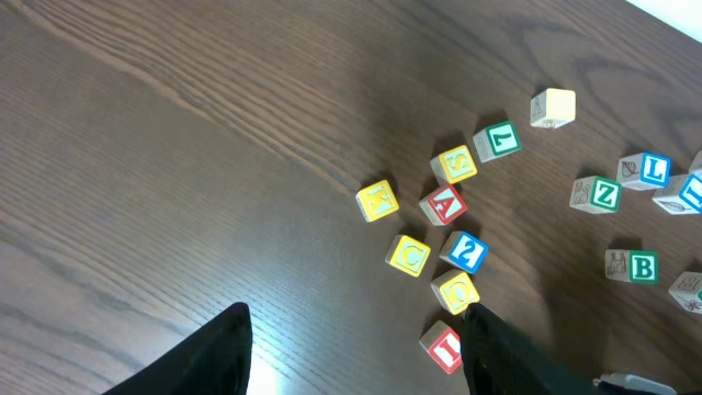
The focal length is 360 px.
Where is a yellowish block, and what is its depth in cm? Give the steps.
Pixel: (452, 285)
Endpoints: (440, 300), (471, 281)
Size in pixels = sqrt((471 - 440)^2 + (300 - 281)^2) = 36 px
Physical size ≈ 3.4 cm
Depth = focal length * physical size / size in pixels = 360 * 3.4 / 36 = 34.0 cm
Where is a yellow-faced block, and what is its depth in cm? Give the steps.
Pixel: (376, 201)
Endpoints: (361, 208), (393, 194)
Size in pixels = sqrt((393 - 361)^2 + (208 - 194)^2) = 35 px
Physical size ≈ 3.3 cm
Depth = focal length * physical size / size in pixels = 360 * 3.3 / 35 = 33.9 cm
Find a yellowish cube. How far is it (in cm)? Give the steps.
Pixel: (554, 102)
Endpoints: (552, 89), (552, 127)
Size in pixels = 127 - 89 = 38 px
Physical size ≈ 3.8 cm
Depth = focal length * physical size / size in pixels = 360 * 3.8 / 38 = 36.0 cm
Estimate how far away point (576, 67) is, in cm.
39.1
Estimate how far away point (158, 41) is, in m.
0.36
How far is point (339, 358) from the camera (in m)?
0.34
